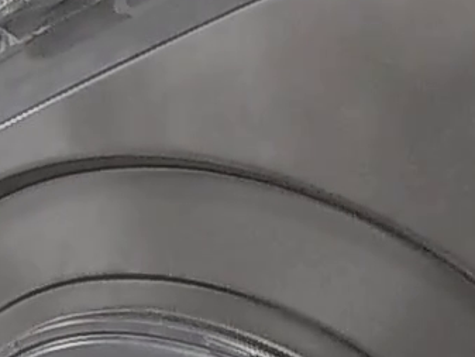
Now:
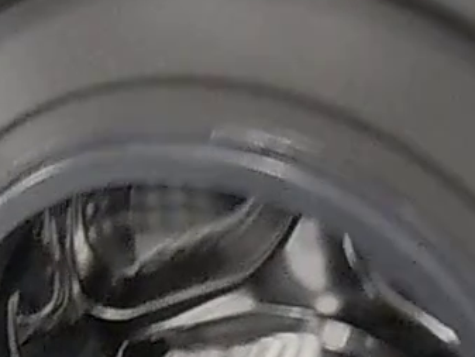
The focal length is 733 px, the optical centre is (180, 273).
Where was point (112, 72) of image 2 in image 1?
[114, 263]
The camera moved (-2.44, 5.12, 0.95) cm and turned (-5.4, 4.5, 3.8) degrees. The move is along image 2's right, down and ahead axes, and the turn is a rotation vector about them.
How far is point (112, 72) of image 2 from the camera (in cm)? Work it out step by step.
Match in image 1: (114, 263)
Lens distortion: small
Without the rotation = (114, 263) rotated by (5.4, -4.5, -3.8) degrees = (52, 200)
Disparity in y = 200 − 72 = 128 px
Pixels from centre = 200 − 273 = -73 px
Depth = (focal length × move down − pixels from centre × move ahead) ÷ disparity = (733 × 5.12 − (-73) × 0.95) ÷ 128 = (3752.96 − (-69.35)) ÷ 128 = 3822.31 ÷ 128 = 29.9 cm
